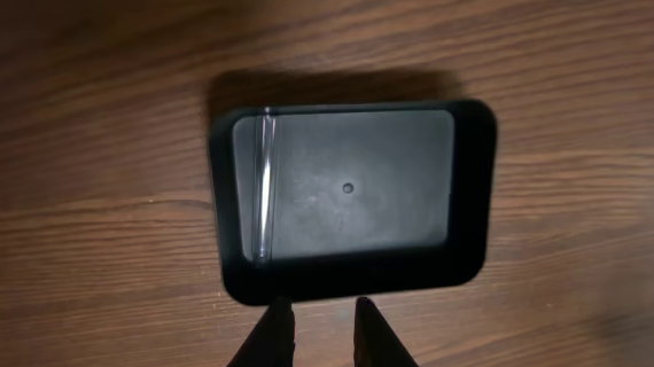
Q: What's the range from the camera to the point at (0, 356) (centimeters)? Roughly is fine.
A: 27
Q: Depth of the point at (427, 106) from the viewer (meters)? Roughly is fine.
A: 0.26
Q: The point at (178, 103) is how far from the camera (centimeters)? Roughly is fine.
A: 25
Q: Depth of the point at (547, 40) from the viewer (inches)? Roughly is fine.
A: 11
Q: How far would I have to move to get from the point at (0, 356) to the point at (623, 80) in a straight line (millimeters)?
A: 523
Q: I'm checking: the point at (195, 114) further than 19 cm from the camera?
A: yes
